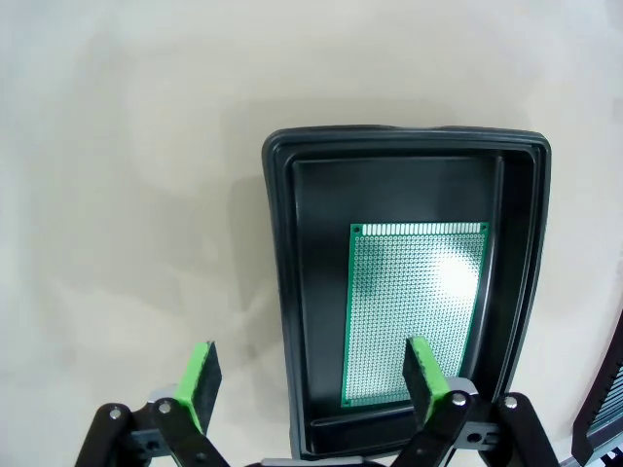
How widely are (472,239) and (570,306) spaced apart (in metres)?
0.124

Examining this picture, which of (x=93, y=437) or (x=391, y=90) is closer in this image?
(x=93, y=437)

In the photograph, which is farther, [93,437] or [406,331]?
[406,331]

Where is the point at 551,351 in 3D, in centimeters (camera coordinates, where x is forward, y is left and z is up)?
(22.3, -19.1, -9.1)

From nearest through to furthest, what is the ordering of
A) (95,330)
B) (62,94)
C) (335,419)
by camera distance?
(62,94)
(95,330)
(335,419)

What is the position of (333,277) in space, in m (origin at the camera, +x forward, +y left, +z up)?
(0.179, -0.011, -0.020)

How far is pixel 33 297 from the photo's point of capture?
163 millimetres

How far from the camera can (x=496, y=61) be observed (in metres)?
0.156

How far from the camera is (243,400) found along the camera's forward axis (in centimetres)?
19.9

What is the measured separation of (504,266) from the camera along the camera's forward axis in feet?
0.585

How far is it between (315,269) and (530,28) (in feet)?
0.623

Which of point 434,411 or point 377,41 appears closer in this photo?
point 434,411

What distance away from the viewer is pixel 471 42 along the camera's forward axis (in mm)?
151

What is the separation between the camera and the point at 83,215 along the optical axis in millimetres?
155

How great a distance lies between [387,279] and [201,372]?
0.354 ft

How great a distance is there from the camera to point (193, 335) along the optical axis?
182mm

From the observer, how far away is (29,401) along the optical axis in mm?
185

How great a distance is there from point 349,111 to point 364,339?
12.3cm

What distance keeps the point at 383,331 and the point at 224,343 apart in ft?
0.295

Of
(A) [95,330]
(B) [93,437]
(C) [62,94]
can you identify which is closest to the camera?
(B) [93,437]

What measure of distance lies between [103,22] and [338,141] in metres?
0.133

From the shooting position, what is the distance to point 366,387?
0.204 m

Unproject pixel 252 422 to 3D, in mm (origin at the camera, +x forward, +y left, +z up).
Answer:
(205, 39, -121)
